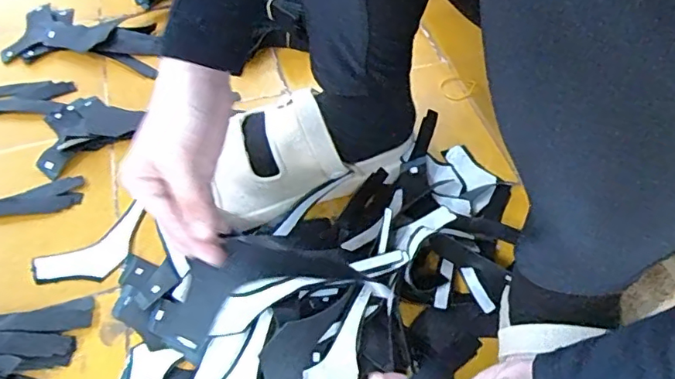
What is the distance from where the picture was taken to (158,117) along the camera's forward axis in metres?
0.353

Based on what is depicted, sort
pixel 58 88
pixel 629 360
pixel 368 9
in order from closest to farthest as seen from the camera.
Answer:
pixel 629 360
pixel 368 9
pixel 58 88

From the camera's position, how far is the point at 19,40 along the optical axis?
0.668 meters

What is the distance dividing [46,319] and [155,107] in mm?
227

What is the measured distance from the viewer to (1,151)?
58.0 cm

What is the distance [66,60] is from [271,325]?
1.419 feet

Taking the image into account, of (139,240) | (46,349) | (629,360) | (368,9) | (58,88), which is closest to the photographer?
(629,360)

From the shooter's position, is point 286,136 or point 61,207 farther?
point 61,207

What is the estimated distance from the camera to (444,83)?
2.086 feet

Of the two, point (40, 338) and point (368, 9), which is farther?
point (40, 338)

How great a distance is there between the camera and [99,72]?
25.11 inches

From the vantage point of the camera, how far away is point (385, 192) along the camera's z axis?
1.772ft

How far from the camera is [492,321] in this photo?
0.458 metres

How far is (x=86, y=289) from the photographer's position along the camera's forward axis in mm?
483

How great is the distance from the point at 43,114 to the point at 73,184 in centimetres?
11.5

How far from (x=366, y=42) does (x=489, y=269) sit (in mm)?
250

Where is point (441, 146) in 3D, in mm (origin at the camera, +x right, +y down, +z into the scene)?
(126, -52, 628)

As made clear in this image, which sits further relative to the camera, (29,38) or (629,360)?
(29,38)

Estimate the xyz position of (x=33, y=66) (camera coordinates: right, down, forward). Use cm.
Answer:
(-36.1, -14.8, 65.1)

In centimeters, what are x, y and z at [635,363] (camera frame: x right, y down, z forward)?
(15.0, 8.8, 26.2)

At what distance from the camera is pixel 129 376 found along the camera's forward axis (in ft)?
1.429

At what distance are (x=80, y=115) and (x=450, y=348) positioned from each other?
46.6 cm

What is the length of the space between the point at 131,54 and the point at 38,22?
0.462 ft
